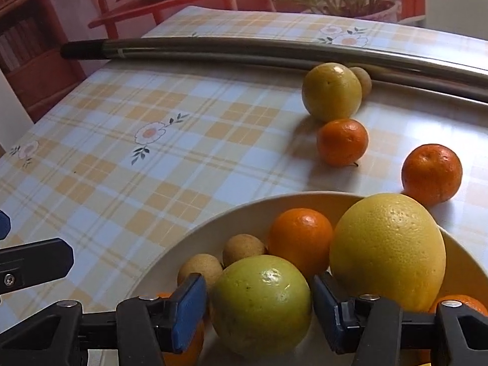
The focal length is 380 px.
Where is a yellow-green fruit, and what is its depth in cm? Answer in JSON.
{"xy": [261, 309], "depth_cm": 12.3}
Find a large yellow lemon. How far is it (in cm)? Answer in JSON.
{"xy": [386, 250], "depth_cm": 14.7}
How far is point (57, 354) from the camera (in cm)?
6.1
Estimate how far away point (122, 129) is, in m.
0.345
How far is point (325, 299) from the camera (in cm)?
11.6
